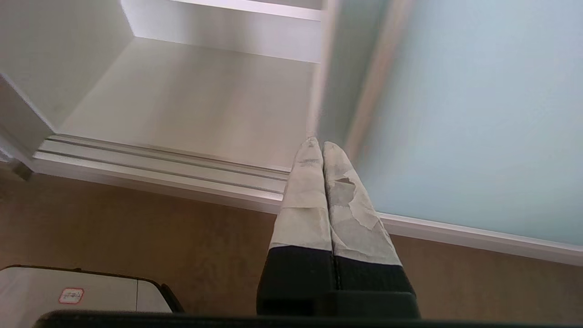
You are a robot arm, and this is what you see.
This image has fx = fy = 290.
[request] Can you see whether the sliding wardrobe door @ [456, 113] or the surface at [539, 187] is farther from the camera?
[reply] The surface at [539, 187].
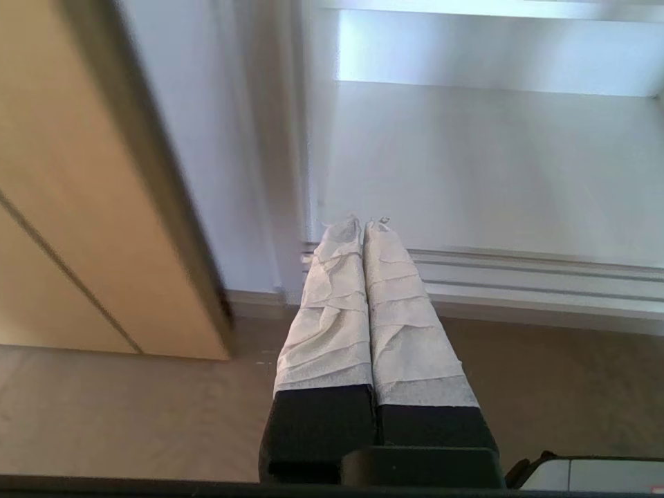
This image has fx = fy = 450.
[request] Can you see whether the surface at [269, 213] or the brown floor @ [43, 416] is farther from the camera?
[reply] The brown floor @ [43, 416].
